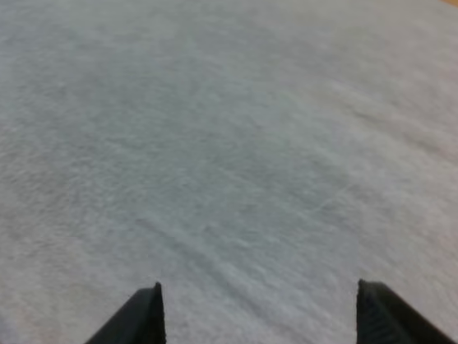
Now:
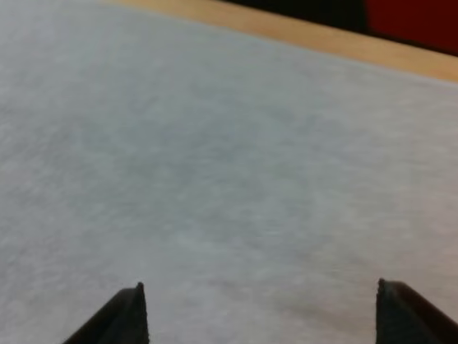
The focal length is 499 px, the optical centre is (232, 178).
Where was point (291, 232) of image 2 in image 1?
[421, 100]
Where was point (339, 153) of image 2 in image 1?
out of view
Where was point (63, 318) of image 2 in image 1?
[244, 110]
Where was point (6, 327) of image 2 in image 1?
[203, 105]
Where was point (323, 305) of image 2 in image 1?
[439, 146]
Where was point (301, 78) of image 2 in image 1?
[443, 14]
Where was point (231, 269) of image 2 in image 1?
[371, 111]
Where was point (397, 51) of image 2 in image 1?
out of view
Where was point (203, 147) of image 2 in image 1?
[361, 38]
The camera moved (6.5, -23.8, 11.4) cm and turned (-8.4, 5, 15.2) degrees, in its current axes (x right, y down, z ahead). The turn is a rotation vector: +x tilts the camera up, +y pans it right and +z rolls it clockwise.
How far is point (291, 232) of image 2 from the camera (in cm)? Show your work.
Same point in image 1: (421, 100)
Lens distortion: small
Corrected for the turn = (421, 100) rotated by (8.4, -5, -15.2) degrees = (343, -16)
Disparity in y = -16 - 232 = -248 px
Pixels from centre = -16 - 178 = -194 px
Depth = (focal length × move down - pixels from centre × move ahead) / disparity = (499 × (-23.8) - (-194) × 11.4) / (-248) = (-11876.2 - (-2211.6)) / (-248) = -9664.6 / (-248) = 39.0 cm
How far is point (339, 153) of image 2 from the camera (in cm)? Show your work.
Same point in image 1: out of view, so can't triangulate
Depth ≈ 42.3 cm
